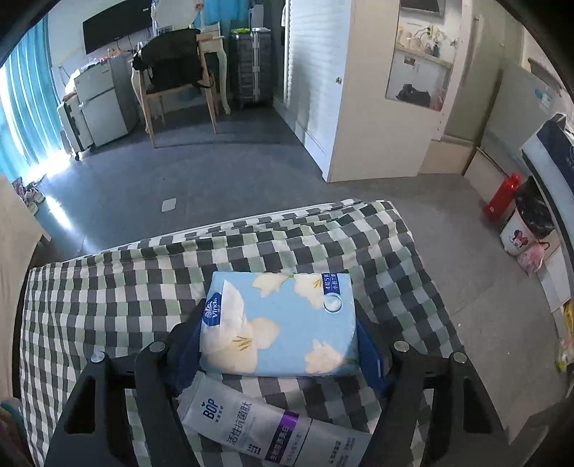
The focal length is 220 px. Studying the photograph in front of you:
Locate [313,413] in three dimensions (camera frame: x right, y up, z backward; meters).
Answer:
(0.017, -0.082, -0.085)

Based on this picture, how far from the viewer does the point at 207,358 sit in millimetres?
86

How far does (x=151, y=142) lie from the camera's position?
133.2 centimetres

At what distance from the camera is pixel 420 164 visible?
1.01 metres

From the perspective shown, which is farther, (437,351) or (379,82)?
(379,82)

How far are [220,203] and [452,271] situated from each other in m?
1.05

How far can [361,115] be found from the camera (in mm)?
728

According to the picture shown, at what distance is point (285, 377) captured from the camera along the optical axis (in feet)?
0.28

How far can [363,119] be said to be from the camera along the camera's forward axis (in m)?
0.74

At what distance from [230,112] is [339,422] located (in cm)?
196.5

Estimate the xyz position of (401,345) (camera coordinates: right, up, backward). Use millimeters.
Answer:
(49, -40, -72)

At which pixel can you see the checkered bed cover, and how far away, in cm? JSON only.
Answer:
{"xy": [107, 305], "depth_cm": 11.0}

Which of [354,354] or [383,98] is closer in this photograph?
[354,354]

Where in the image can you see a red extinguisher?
(502,195)

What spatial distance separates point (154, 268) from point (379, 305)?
0.458ft

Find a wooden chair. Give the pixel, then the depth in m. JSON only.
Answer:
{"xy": [162, 92], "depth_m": 0.969}

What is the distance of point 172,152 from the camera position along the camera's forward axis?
1.22 m

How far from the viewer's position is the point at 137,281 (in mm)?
119

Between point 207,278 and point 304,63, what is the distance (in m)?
1.27

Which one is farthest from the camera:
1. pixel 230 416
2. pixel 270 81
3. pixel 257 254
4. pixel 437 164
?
pixel 270 81
